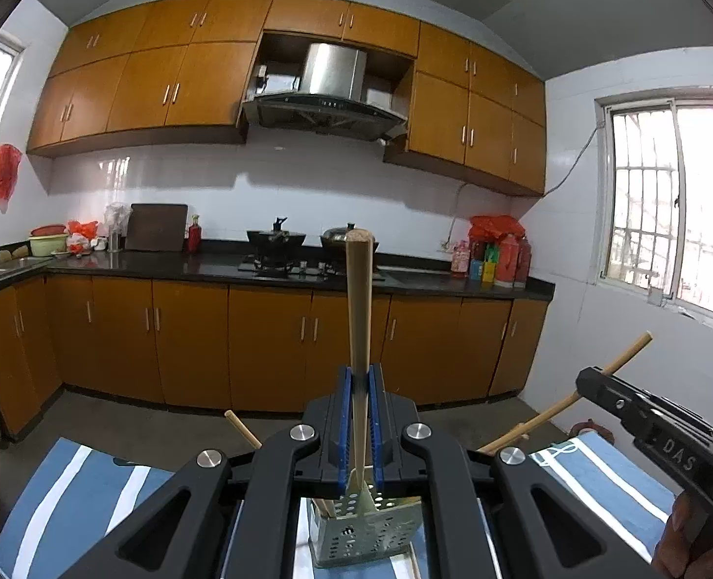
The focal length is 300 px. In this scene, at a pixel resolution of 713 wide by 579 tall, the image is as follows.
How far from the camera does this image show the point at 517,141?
168.7 cm

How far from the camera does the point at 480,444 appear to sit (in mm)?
1418

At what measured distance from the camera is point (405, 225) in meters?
2.02

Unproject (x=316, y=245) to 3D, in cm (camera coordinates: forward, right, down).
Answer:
(189.4, -25.4, -28.1)

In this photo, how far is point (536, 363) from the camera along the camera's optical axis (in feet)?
6.04

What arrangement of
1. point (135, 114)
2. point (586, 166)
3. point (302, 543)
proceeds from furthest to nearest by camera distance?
1. point (586, 166)
2. point (135, 114)
3. point (302, 543)

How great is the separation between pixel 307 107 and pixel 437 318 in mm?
1292

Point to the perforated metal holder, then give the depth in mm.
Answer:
[366,532], 250 mm

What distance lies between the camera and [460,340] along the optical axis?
1.64 metres

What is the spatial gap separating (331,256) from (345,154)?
714mm

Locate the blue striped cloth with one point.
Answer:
(92, 483)

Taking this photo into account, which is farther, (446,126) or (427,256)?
(427,256)

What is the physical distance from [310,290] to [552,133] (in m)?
2.07

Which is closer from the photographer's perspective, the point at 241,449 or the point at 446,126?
the point at 241,449

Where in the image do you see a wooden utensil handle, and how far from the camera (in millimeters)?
[359,312], 95 millimeters

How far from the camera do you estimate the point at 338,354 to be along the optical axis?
1.47m

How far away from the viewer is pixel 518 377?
6.113ft

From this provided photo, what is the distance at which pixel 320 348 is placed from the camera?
144.2cm

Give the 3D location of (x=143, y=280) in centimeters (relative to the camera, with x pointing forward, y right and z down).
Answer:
(114.2, -98.4, -4.6)

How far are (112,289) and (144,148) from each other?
1.02 metres
